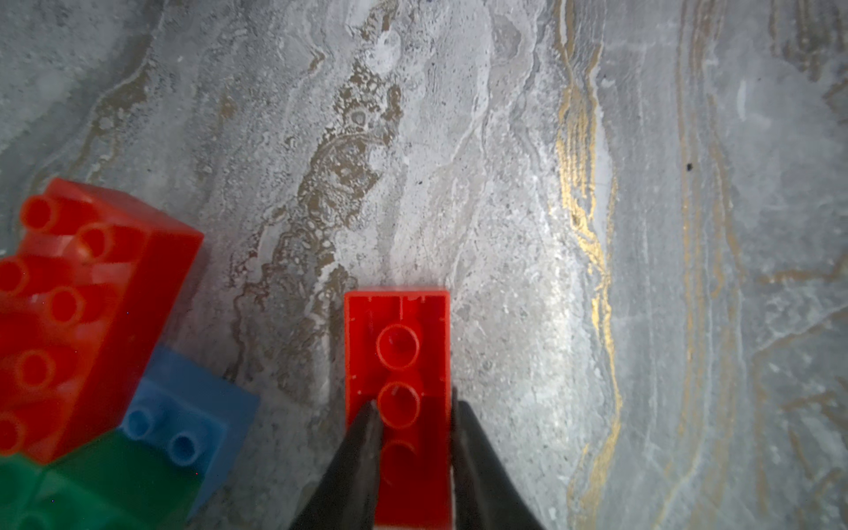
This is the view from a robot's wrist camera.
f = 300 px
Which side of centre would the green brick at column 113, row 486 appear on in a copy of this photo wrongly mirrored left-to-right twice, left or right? Left.
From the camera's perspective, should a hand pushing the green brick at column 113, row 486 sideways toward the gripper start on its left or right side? Left.
